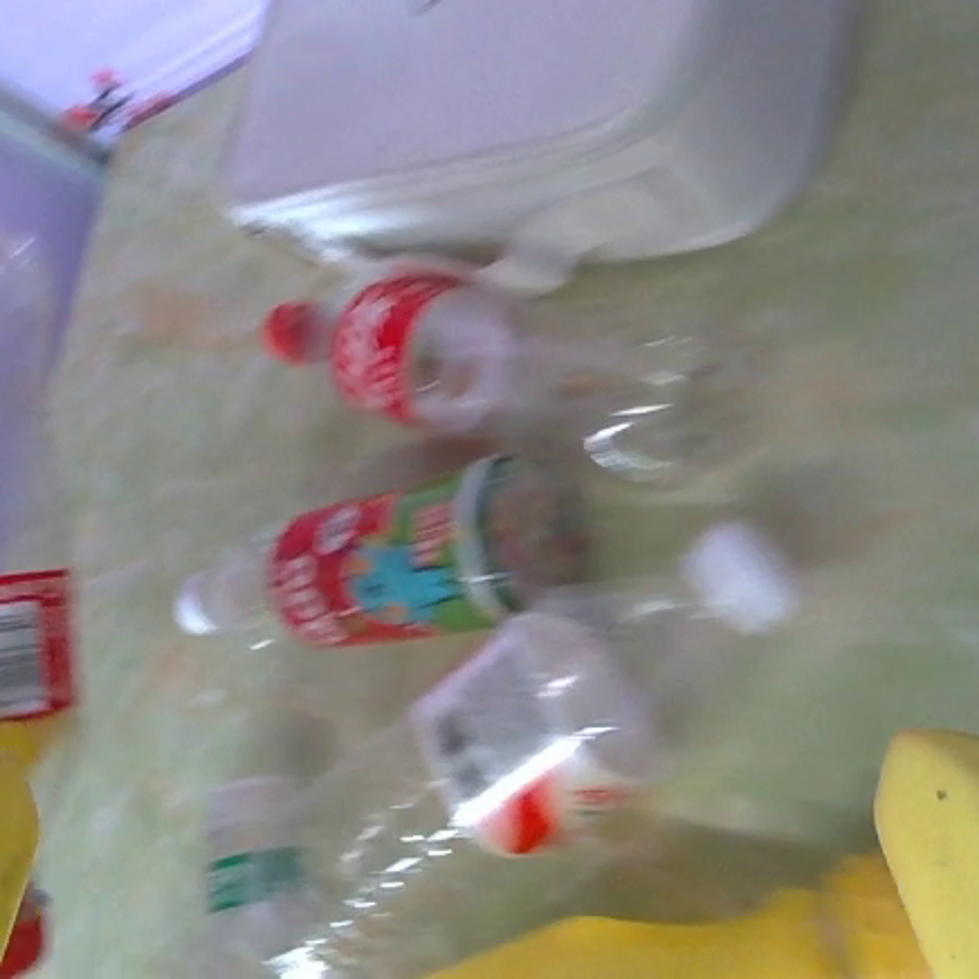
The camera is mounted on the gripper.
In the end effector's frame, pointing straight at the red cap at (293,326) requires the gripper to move down.
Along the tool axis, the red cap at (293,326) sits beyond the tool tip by 35 cm.
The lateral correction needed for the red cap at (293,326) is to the left.
